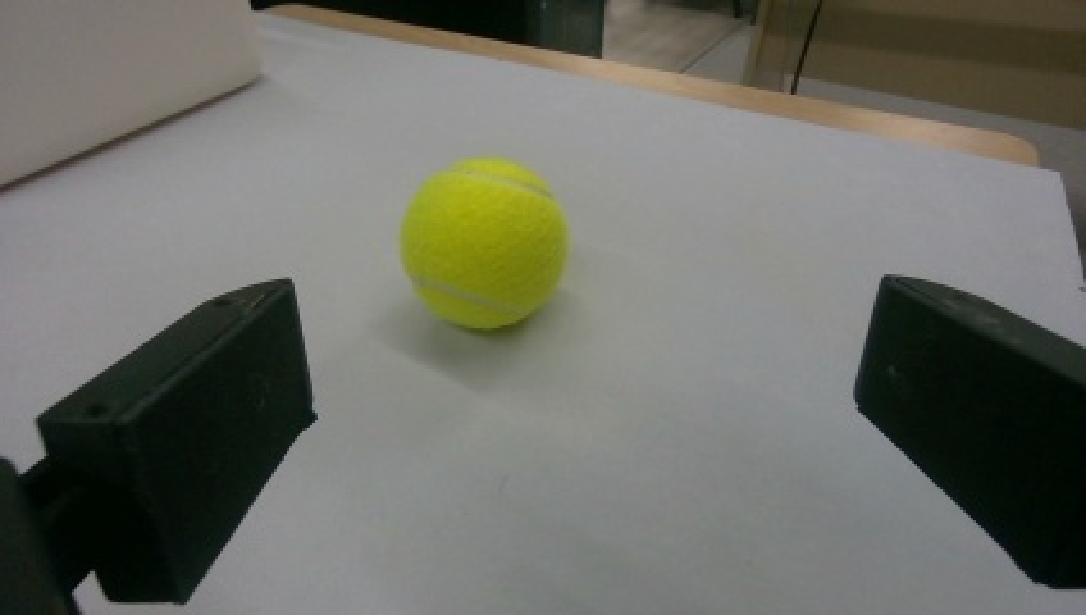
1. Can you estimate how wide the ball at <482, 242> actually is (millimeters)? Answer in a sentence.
Width-wise, the ball at <482, 242> comes in at 63 mm.
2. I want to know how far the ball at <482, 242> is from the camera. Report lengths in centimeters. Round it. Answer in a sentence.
The camera sees the ball at <482, 242> at a depth of 20 cm.
